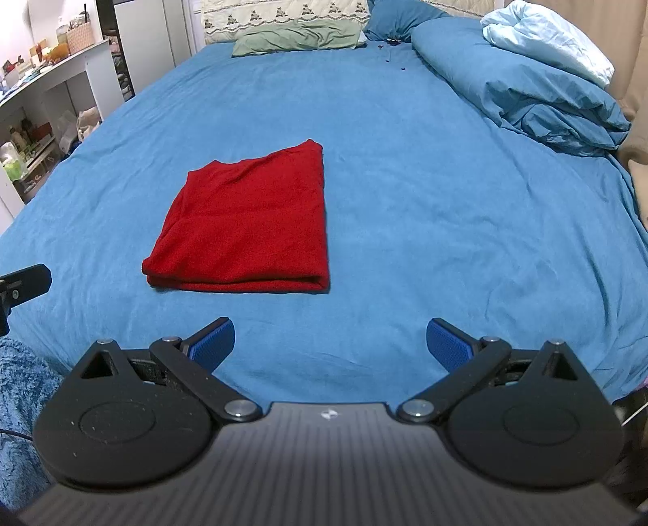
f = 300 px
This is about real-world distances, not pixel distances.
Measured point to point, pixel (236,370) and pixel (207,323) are 6.8 centimeters apart.
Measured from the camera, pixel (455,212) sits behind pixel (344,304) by 8.8 centimeters.
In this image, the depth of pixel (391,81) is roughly 79.4 centimeters.
